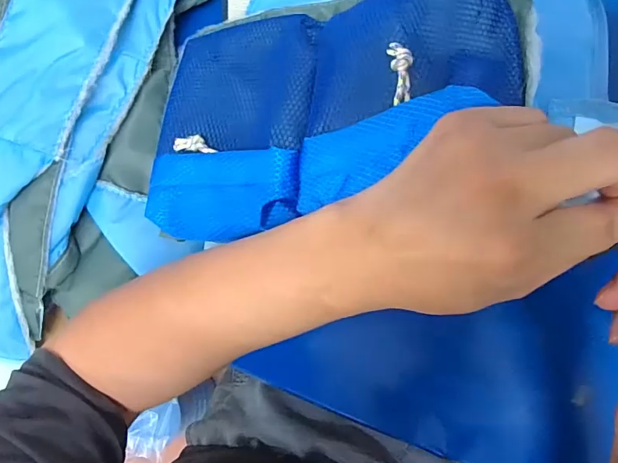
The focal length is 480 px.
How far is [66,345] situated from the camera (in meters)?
0.279

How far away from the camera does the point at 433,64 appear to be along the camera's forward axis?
289 mm

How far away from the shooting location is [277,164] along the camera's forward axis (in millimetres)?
329

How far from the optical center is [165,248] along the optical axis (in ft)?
1.308

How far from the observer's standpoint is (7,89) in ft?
1.203

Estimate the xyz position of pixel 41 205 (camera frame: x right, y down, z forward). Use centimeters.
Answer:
(-24.1, -2.4, 38.7)

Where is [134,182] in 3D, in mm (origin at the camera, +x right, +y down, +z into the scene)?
(-157, -44, 413)

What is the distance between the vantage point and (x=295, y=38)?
354 millimetres

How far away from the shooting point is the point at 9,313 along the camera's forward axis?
1.318ft

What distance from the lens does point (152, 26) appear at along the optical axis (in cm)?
40.7

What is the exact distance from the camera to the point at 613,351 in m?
0.306
